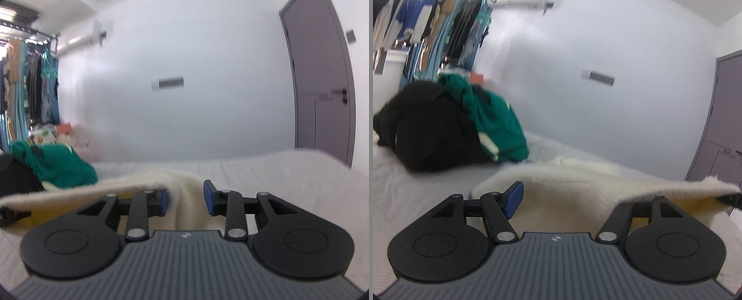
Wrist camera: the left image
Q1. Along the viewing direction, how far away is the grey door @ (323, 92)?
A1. Depth: 1.06 m.

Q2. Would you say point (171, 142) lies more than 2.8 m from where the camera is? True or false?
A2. False

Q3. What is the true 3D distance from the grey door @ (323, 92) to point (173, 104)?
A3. Best guess: 1.48 m.

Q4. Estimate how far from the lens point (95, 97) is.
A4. Roughly 1.86 m from the viewpoint.

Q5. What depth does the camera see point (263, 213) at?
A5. About 0.07 m from the camera.

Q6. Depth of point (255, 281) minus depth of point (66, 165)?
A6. I'd say -0.54 m.

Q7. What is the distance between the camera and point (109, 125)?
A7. The camera is 1.89 m from point (109, 125).

